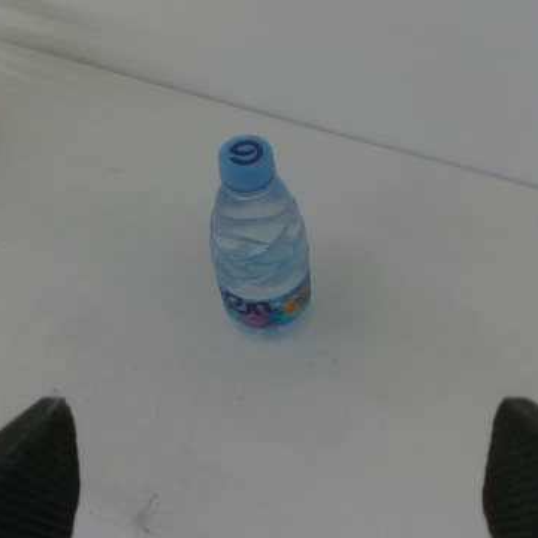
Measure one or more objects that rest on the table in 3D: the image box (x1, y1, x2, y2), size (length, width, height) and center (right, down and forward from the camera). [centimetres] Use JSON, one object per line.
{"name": "clear plastic water bottle", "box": [211, 136, 311, 327], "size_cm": [5.5, 4.0, 16.7], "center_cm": [-0.4, -0.6, 44.1]}

